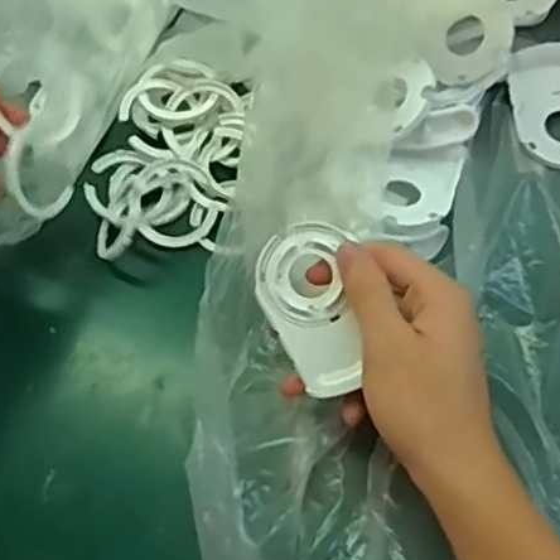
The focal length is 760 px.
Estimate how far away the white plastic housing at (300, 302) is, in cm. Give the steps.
Edge pixels: (303, 222), (319, 400)
Actual size ~ 8.8 cm
Size in pixels = sqrt((319 - 303)**2 + (400 - 222)**2) = 179 px
Depth = focal length * actual size / size in pixels = 760 * 8.8 / 179 = 37.4 cm
